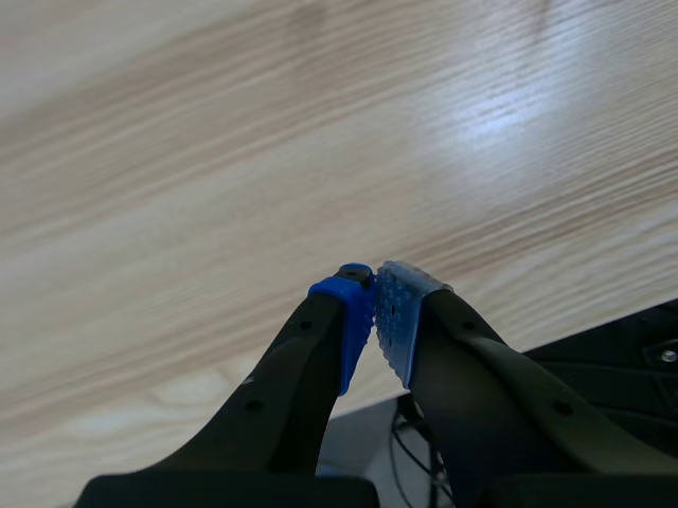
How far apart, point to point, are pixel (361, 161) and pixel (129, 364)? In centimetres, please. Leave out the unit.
14
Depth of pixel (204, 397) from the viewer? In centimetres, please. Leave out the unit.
18
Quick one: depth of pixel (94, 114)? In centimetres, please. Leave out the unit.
21
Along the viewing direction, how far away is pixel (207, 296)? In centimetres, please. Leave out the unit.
19
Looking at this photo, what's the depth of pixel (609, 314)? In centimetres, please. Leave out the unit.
16
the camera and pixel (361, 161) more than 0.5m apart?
No.
